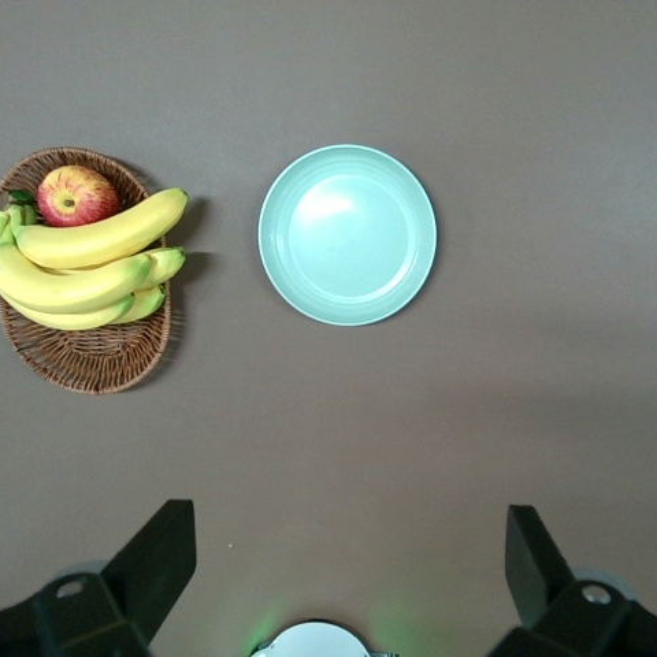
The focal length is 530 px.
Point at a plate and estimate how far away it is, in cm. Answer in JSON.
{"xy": [348, 218], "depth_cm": 60.3}
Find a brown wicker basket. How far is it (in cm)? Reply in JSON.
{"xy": [108, 359], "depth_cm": 64.1}
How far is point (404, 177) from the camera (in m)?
0.58
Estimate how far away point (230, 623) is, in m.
0.72
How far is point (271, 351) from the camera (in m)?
0.64
